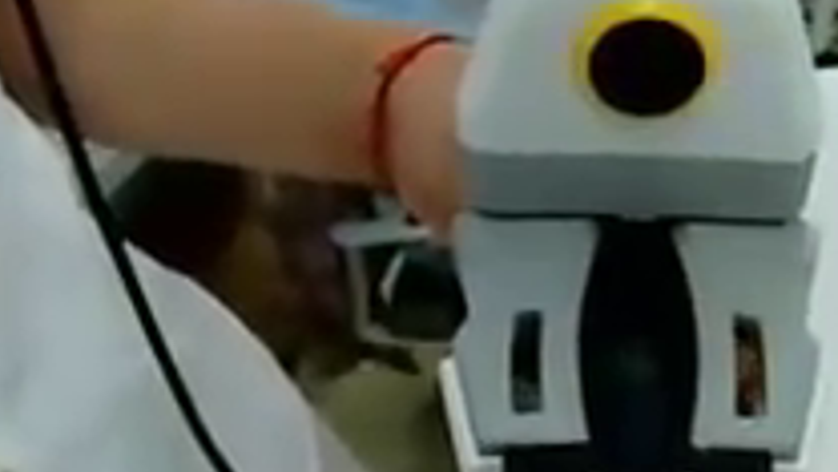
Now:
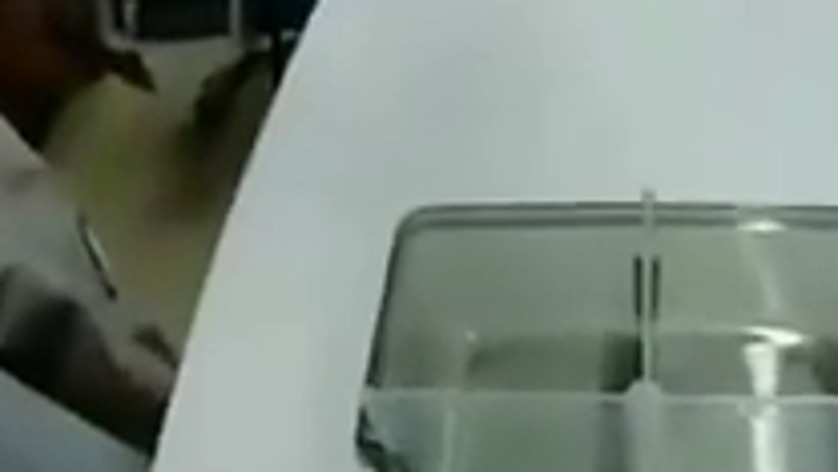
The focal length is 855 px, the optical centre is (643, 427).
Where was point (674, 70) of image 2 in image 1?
out of view
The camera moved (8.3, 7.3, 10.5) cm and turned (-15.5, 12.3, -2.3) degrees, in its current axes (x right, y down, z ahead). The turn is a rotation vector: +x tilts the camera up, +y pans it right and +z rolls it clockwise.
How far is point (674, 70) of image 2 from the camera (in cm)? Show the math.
In image 1: out of view, so can't triangulate
Depth ≈ 27.9 cm
